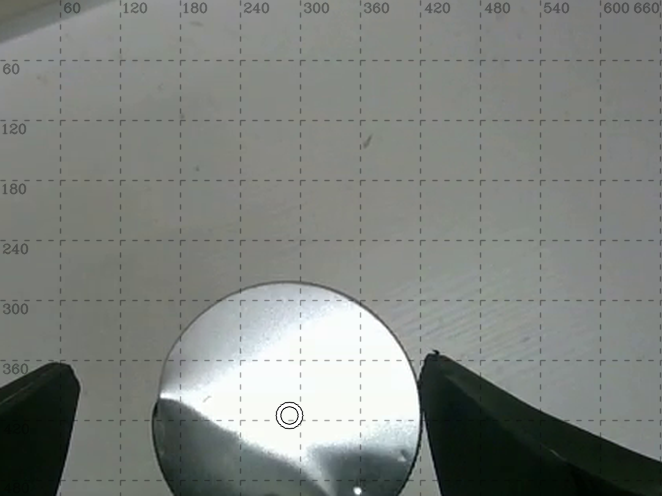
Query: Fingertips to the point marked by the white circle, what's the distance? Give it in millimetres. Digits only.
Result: 23
